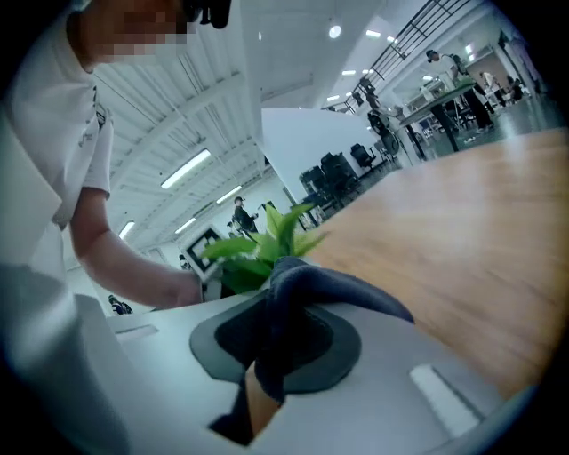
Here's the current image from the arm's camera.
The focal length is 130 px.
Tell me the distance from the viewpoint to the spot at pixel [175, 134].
I'd estimate 65.1 in.

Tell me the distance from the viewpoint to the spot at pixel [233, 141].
I'd estimate 115.9 in.

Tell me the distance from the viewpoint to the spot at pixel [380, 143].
I'd estimate 126.1 in.

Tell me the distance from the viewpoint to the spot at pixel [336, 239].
I'd estimate 17.3 in.

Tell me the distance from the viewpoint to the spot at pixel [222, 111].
I'd estimate 73.6 in.

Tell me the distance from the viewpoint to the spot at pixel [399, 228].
I'd estimate 10.4 in.

